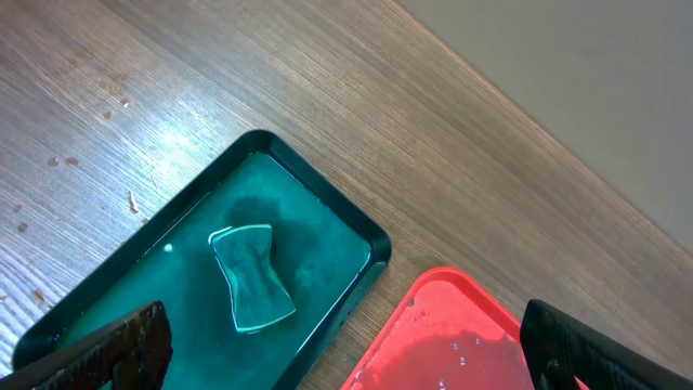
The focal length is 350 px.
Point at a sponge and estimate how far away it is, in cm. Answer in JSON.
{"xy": [251, 275], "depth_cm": 31.2}
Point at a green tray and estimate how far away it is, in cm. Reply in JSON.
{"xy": [319, 255], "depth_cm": 36.1}
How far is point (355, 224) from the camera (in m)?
0.37
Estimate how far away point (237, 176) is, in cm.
36.2
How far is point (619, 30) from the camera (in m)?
0.35
